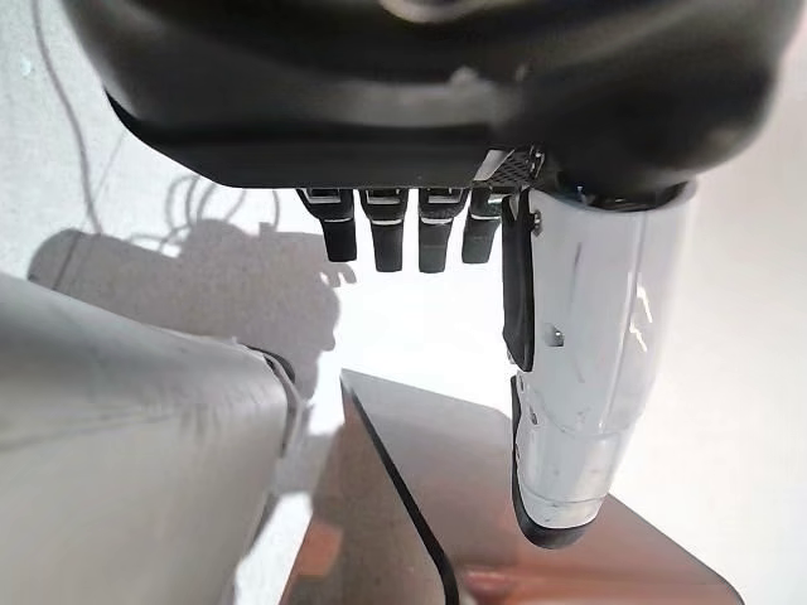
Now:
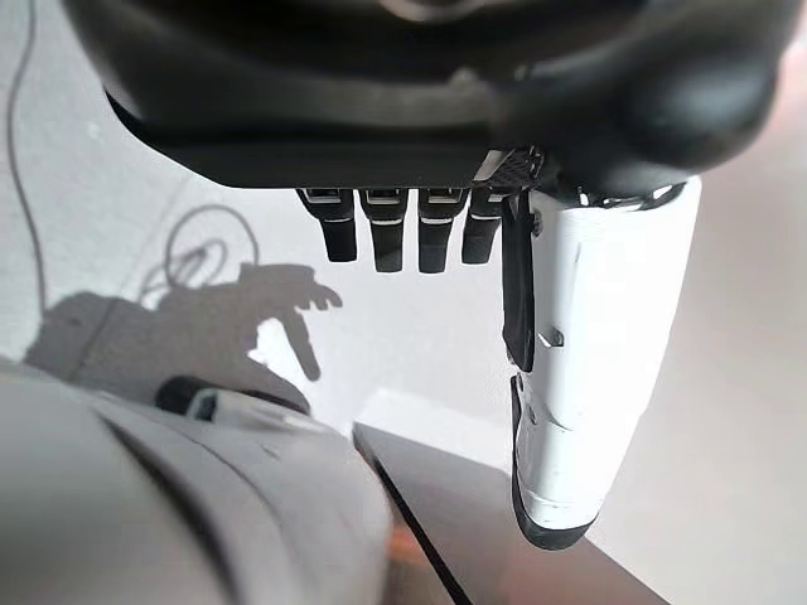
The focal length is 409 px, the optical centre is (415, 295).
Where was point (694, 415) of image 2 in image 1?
[703, 347]
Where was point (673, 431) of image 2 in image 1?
[681, 364]
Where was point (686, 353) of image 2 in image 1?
[697, 283]
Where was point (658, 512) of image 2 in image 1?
[663, 443]
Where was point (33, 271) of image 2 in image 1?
out of view
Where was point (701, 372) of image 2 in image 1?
[713, 302]
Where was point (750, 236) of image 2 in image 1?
[773, 153]
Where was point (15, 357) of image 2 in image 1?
out of view
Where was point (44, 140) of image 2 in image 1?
out of view
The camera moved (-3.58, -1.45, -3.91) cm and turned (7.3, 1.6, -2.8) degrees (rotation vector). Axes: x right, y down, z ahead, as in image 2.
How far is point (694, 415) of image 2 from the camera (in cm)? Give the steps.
In image 1: (703, 347)
Lens distortion: small
With the camera's turn undone = (703, 347) rotated by (-7.3, -1.6, 2.8) degrees = (689, 414)
Parallax in x = 689 − 694 = -5 px, too small to triangulate
Depth ≈ 92.6 cm
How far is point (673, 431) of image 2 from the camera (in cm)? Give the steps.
In image 1: (681, 364)
Lens distortion: small
With the camera's turn undone = (681, 364) rotated by (-7.3, -1.6, 2.8) degrees = (668, 430)
Parallax in x = 668 − 673 = -5 px, too small to triangulate
Depth ≈ 89.7 cm
